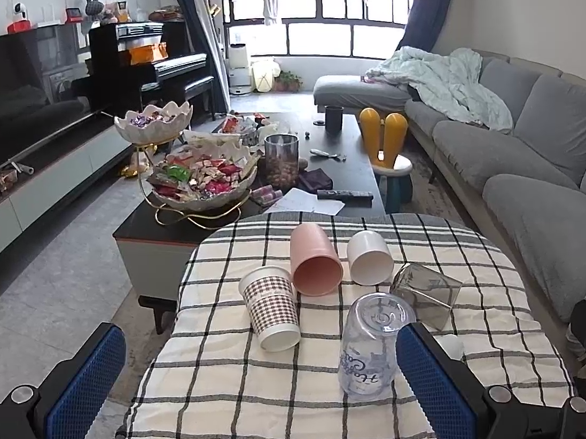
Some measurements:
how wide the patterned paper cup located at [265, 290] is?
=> about 5.9 cm
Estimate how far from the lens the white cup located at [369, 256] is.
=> about 45.0 cm
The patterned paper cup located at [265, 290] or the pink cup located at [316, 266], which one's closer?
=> the patterned paper cup
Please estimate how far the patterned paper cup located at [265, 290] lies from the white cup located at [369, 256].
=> about 16.2 cm
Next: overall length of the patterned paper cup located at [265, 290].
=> about 10.9 cm
